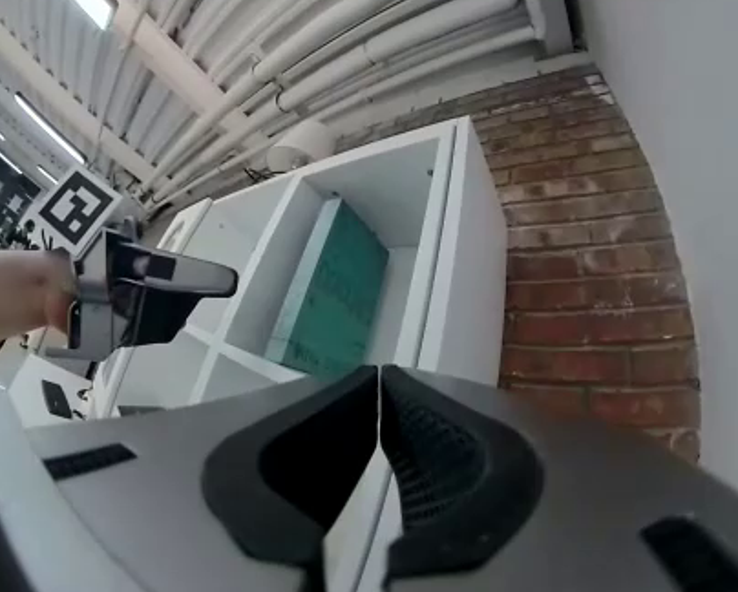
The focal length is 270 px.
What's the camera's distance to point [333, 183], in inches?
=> The depth of point [333, 183] is 16.6 inches.
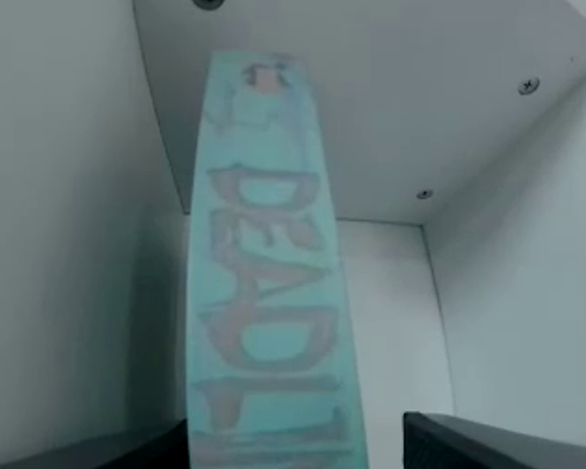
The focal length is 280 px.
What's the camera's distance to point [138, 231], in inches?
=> The depth of point [138, 231] is 5.2 inches.
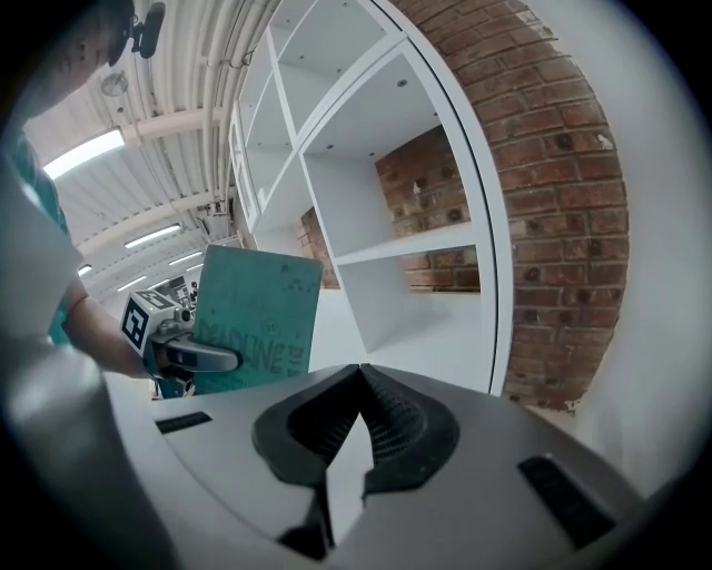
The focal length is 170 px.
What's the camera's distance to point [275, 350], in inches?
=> The depth of point [275, 350] is 7.8 inches.
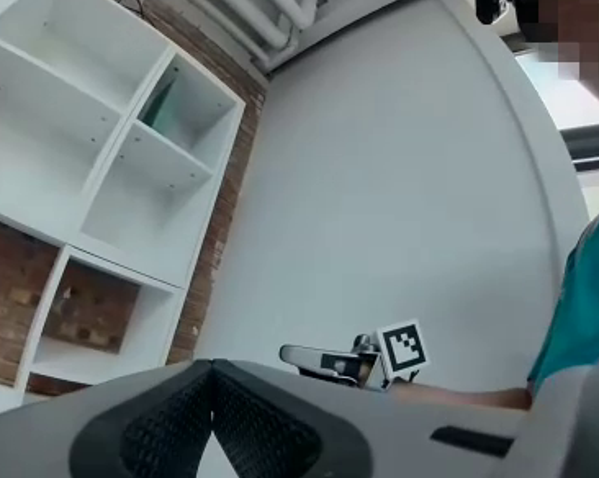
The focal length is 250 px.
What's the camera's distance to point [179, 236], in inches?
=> The depth of point [179, 236] is 23.7 inches.
